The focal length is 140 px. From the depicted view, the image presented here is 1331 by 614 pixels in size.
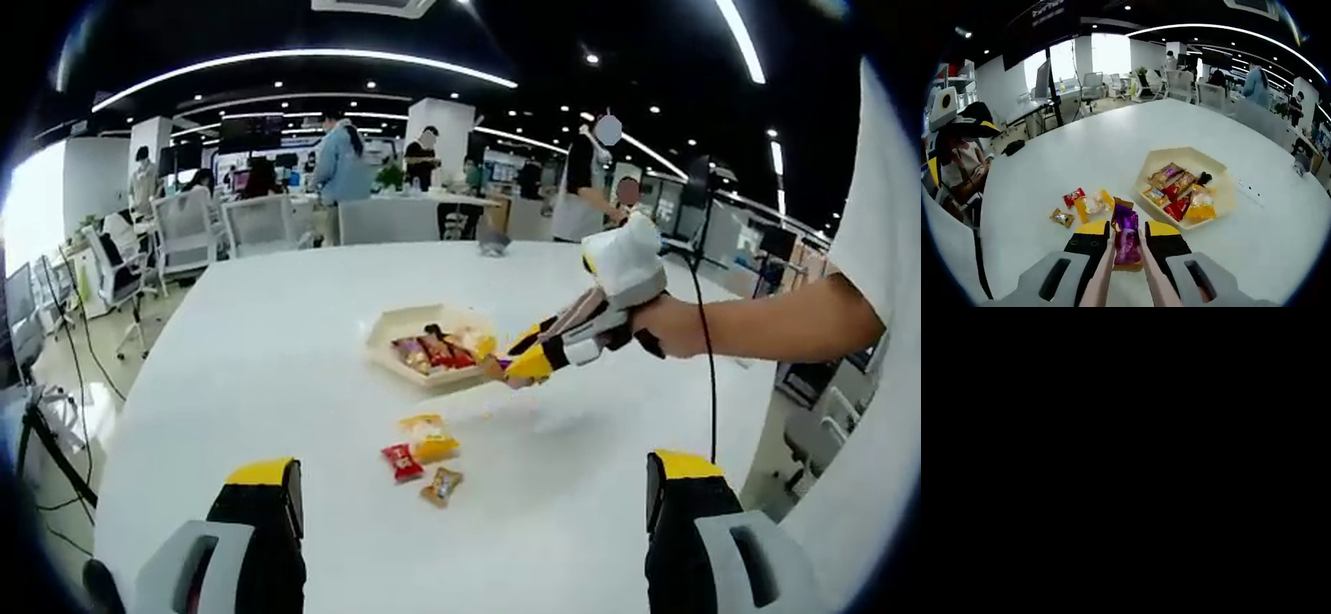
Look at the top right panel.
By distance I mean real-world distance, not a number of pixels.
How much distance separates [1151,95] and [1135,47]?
13.477 feet

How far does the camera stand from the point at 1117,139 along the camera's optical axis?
0.428 m

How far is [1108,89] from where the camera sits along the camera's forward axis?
4.298 m

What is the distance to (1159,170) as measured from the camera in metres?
0.275

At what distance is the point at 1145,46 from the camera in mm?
4451

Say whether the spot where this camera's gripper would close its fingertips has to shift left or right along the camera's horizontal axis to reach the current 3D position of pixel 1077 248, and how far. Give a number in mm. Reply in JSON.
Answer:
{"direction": "left", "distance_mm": 40}

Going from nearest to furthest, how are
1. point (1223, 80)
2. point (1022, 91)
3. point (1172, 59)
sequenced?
point (1223, 80), point (1022, 91), point (1172, 59)

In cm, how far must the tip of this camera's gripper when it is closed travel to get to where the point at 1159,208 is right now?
7.4

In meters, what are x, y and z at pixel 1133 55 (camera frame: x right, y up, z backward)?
(0.228, 4.300, -4.449)

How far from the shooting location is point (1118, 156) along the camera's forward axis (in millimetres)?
354

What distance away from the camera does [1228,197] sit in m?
0.191

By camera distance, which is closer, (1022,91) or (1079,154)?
(1079,154)

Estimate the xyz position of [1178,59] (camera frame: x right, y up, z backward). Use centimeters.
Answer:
(140.8, 278.4, -285.2)

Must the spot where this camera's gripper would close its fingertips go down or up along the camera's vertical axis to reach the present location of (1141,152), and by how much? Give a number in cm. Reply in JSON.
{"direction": "up", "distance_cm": 7.3}

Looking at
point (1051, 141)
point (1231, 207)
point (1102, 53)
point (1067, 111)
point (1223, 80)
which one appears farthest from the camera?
point (1102, 53)

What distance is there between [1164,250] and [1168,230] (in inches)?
0.95

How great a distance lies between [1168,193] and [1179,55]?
13.522 feet

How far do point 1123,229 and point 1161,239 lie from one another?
51 mm

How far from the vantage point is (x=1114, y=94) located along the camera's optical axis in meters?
4.134

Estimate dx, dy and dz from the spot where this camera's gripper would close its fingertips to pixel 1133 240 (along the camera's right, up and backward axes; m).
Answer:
(-0.008, -0.016, 0.025)

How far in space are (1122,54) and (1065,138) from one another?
5573mm

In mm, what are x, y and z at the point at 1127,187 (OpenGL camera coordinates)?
(-3, -59, -268)

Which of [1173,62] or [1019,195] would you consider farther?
[1173,62]

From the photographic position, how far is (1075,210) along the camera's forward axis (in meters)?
0.222

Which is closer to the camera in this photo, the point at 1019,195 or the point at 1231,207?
the point at 1231,207

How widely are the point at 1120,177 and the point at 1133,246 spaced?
0.657ft

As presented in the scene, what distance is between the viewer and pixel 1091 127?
51.3cm
